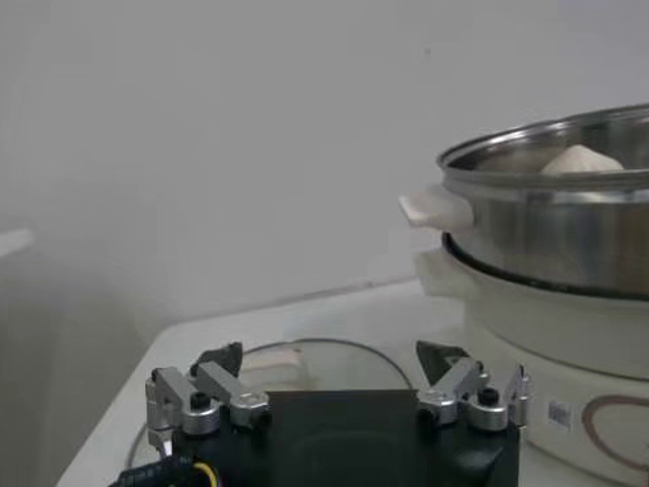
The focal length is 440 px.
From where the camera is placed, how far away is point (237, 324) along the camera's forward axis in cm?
64.8

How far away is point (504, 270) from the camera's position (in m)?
0.30

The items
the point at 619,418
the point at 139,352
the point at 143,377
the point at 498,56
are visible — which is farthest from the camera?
the point at 139,352

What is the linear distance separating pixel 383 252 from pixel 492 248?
1.238 feet

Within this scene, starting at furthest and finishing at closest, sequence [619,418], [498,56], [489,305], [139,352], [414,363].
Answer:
[139,352]
[498,56]
[414,363]
[489,305]
[619,418]

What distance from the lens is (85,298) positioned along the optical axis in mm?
694

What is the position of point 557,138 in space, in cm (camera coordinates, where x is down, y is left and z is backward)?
(-10.8, -23.9, -45.6)

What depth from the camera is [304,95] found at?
0.61 metres

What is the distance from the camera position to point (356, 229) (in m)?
0.67

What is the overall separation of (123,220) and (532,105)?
624 millimetres

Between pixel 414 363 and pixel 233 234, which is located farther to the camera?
pixel 233 234

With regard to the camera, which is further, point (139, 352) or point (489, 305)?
point (139, 352)

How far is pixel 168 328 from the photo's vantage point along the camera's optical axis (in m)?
0.69

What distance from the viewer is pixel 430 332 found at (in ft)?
1.75

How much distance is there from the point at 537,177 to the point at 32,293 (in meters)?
0.75

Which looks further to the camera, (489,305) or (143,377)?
(143,377)

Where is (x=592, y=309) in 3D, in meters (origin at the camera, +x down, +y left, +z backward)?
(0.039, -0.159, -0.262)

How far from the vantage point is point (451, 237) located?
0.37 m

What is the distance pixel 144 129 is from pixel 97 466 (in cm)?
43.5

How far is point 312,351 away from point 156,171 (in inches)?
13.76

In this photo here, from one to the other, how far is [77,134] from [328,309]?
446mm

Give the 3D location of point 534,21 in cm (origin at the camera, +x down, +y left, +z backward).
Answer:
(-29.5, -28.0, -58.9)

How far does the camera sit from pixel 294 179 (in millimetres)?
645
